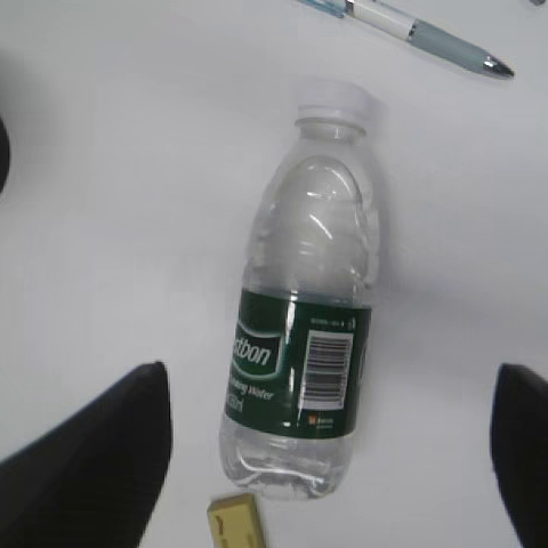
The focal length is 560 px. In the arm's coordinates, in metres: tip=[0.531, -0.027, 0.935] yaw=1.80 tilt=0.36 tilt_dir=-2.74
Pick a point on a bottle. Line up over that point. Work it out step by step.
Bottle: at (297, 364)
Spot straight below the gripper: (340, 328)
Error right in the picture ≈ -0.017 m
Error up in the picture ≈ -0.014 m
Picture right, in the arm's axes = (cos(yaw), sin(yaw)) = (cos(1.80), sin(1.80)) = (-0.227, 0.974)
Picture up, in the arm's axes = (-sin(yaw), cos(yaw)) = (-0.974, -0.227)
Move = error right × picture right + error up × picture up = -0.017 × (-0.227, 0.974) + (-0.014) × (-0.974, -0.227) = (0.017, -0.013) m
Goal = tip + move = (0.531, -0.027) + (0.017, -0.013) = (0.548, -0.040) m
Length of the move = √(0.017² + (-0.013)²) = 0.021 m
Lined up before the move (within 0.02 m)? 0.021 ≥ 0.02, so no
